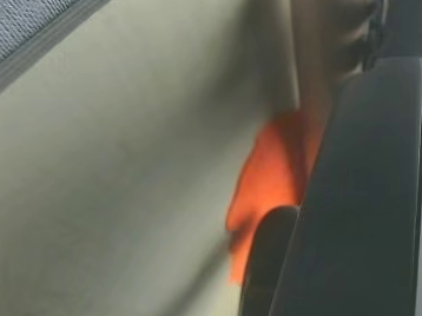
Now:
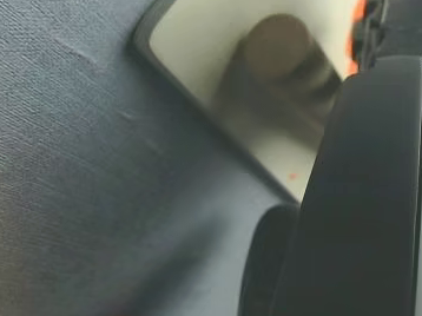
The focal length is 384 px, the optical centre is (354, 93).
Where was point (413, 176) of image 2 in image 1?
on the gripper
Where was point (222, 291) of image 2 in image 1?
out of view
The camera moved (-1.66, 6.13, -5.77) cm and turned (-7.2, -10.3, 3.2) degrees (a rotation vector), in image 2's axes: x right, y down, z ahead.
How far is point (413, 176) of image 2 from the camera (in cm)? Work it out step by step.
In image 1: it moves with the camera, so can't triangulate
Depth ≈ 6.1 cm
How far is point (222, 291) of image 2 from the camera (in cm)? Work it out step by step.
In image 1: out of view, so can't triangulate
Depth ≈ 19.1 cm
